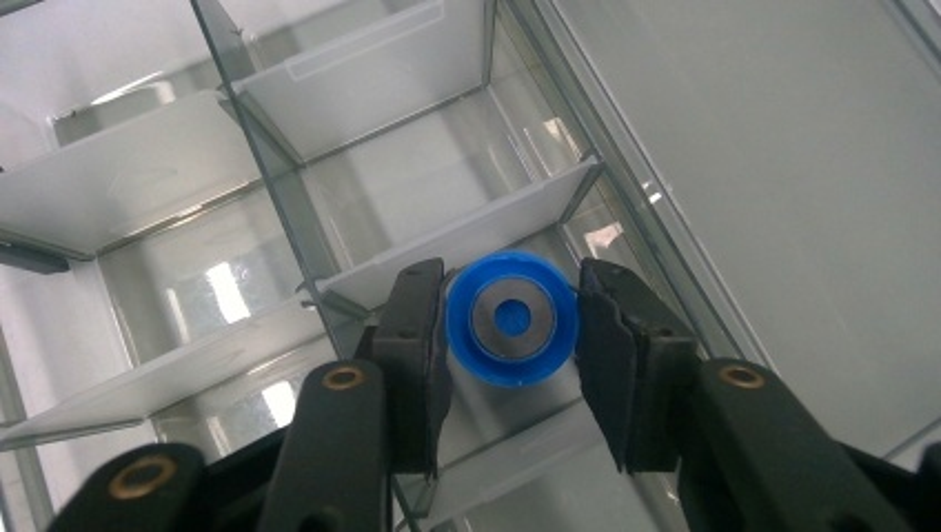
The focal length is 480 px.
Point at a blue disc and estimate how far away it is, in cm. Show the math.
Location: (533, 322)
Edges: (512, 251), (512, 386)
Size in pixels = 386 - 251 = 135 px
Actual size ≈ 2.5 cm
Distance from the camera = focal length * actual size / size in pixels = 480 * 2.5 / 135 = 8.9 cm
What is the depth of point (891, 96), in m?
0.147
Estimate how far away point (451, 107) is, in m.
0.146
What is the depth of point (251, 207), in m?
0.140
